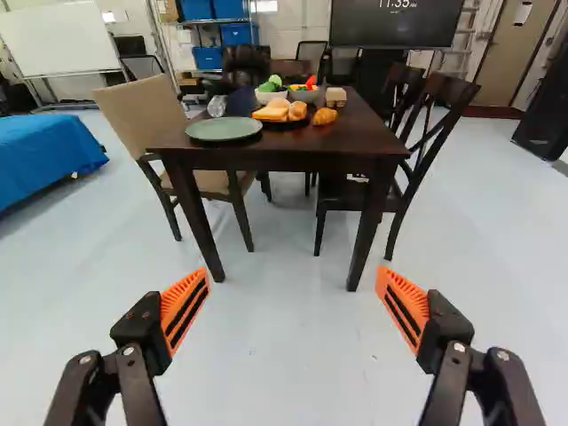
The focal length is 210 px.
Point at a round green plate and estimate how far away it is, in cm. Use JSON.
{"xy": [224, 129], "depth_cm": 72.4}
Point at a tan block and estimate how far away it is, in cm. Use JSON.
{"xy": [335, 96], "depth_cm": 96.7}
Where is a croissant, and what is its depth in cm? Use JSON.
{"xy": [325, 116], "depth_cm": 76.9}
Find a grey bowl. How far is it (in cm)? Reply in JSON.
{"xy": [307, 96], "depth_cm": 100.8}
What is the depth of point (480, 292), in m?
1.004
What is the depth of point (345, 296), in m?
0.983
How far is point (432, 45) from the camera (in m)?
2.775
